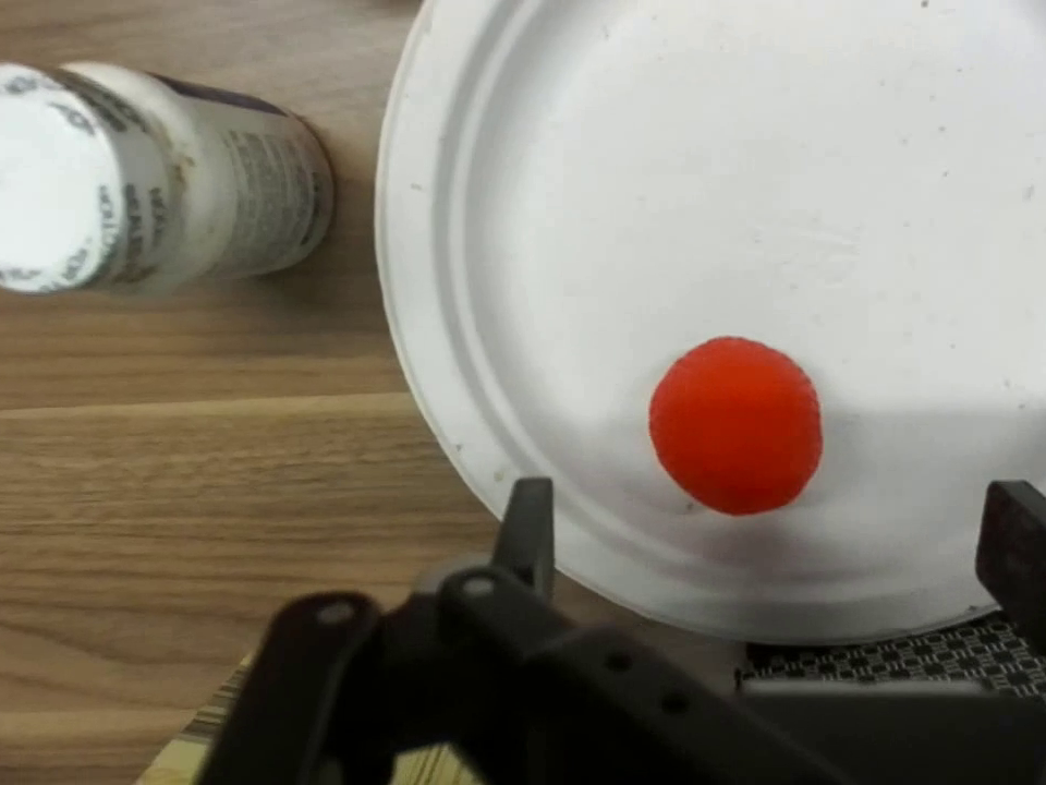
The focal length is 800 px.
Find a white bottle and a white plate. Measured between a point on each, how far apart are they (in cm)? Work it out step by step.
White bottle: pixel (129, 181), depth ≈ 14.1 cm
White plate: pixel (947, 192), depth ≈ 20.4 cm
Gap across the image ≈ 17.0 cm
Depth gap = 20.4 - 14.1 = 6.3 cm
Straight-line distance = sqrt(gap across the image^2 + depth gap^2) = sqrt(17.0^2 + 6.3^2) = 18.1 cm
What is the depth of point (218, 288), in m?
0.228
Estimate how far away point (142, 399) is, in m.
0.239
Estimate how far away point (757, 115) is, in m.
0.204
